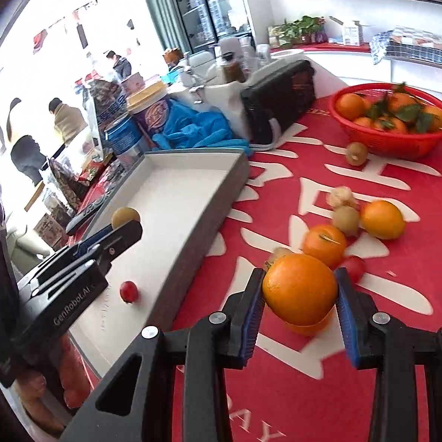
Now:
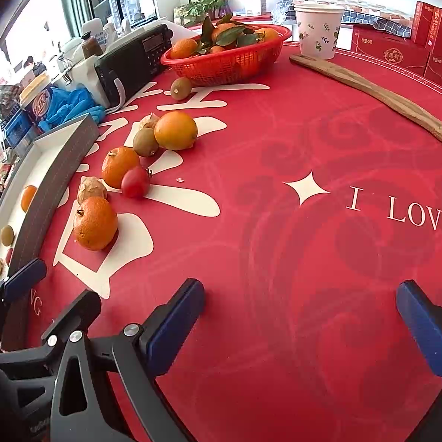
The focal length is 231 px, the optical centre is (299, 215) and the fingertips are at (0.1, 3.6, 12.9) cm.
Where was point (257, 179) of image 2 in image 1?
out of view
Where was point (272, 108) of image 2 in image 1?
out of view
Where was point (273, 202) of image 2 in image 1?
out of view
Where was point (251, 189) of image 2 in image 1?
out of view
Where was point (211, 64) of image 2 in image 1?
[398, 142]
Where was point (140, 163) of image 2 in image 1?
[347, 246]
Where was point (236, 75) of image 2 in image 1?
[413, 155]
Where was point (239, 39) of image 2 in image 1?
[420, 117]
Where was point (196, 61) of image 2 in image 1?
[386, 136]
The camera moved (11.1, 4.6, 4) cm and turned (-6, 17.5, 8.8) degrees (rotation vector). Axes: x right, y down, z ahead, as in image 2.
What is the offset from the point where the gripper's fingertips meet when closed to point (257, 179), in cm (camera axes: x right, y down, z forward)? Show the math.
Match in image 1: out of view, so can't triangulate
Estimated depth ≈ 15.2 cm
Right of the camera = (x - centre x) * depth / focal length = (257 - 299) * 15.2 / 231 = -2.8 cm
Down from the camera = (y - centre y) * depth / focal length = (179 - 215) * 15.2 / 231 = -2.4 cm
Offset = (right, down, depth) - fingertips = (-2.8, -2.4, 15.2) - (0.1, 3.6, 12.9) = (-2.9, -6.0, 2.3) cm
If I closed now, would that point be between the fingertips? no
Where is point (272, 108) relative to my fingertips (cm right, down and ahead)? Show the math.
Match in image 1: out of view, so can't triangulate
Estimated depth ≈ 19.9 cm
Right of the camera ≈ -2.5 cm
Down from the camera ≈ -10.0 cm
Offset = (right, down, depth) - fingertips = (-2.5, -10.0, 19.9) - (0.1, 3.6, 12.9) = (-2.6, -13.6, 7.0) cm
If I closed now, would that point be between the fingertips? no
